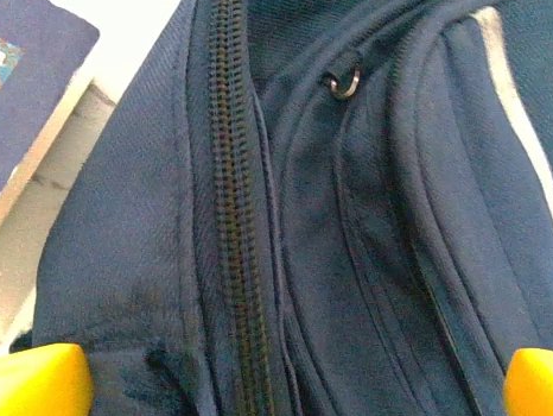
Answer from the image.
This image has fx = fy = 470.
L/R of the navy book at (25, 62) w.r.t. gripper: left
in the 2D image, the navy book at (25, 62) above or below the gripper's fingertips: above
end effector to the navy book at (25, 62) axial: 31 millimetres
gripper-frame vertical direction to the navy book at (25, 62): up
